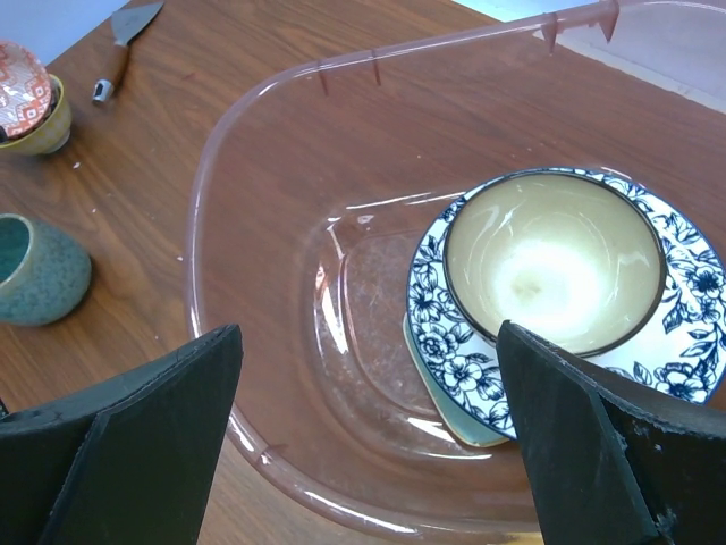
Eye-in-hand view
Tell me which way the cream-lined bowl located at column 550, row 252 should move sideways to be centred in the frame. left
Should the blue floral plate located at column 674, row 357 go down or up in the frame in order to reach the cream-lined bowl located at column 550, row 252? up
left or right: the blue floral plate located at column 674, row 357 position relative to gripper in the image? right
